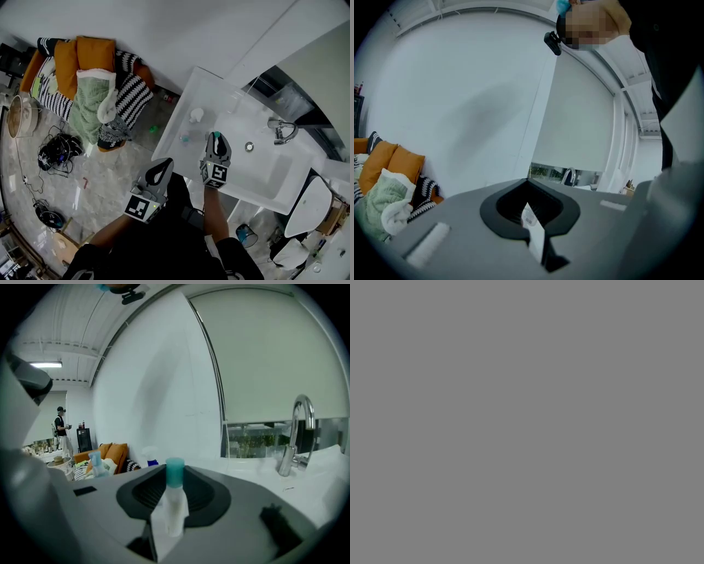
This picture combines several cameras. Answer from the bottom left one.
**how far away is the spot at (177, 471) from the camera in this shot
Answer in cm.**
roughly 10.1 centimetres

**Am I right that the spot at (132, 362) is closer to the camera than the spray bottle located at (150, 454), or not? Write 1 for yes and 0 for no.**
0

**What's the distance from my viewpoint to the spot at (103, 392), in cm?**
roughly 110.1 centimetres

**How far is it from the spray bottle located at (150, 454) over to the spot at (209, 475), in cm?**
roughly 13.7 centimetres

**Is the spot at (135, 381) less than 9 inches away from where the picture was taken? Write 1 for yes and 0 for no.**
0

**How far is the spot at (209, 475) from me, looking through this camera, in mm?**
roughly 74 millimetres

